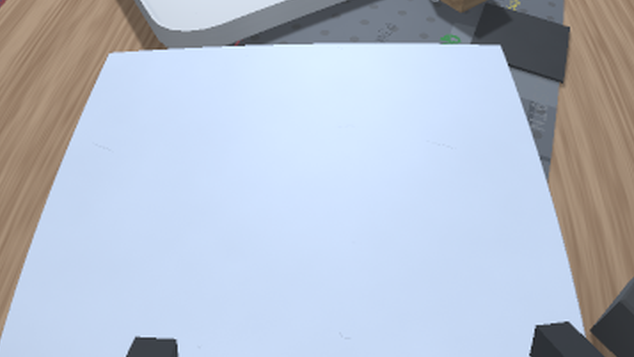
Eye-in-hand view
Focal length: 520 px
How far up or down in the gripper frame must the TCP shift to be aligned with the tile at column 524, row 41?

up by 4 inches

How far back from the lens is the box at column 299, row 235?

~8 inches

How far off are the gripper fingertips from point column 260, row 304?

~3 inches

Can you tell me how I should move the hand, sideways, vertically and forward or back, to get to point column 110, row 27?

left by 6 inches / up by 4 inches / forward by 10 inches

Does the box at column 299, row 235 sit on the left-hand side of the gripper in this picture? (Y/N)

Y

